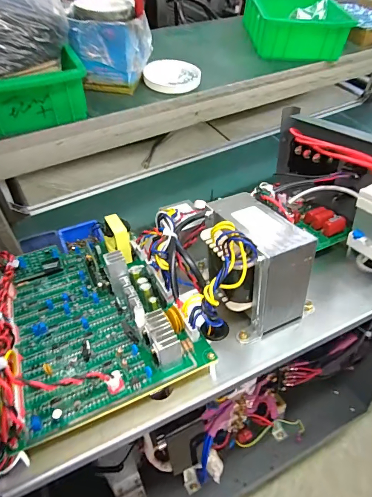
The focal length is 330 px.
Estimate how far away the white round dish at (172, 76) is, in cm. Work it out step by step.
Endpoints: (142, 75), (201, 78)
Actual span ≈ 10.3 cm
Apparent span = √((201 - 142)² + (78 - 75)²) = 59 px
Depth = focal length × actual span / apparent span = 330 × 10.3 / 59 = 57.6 cm
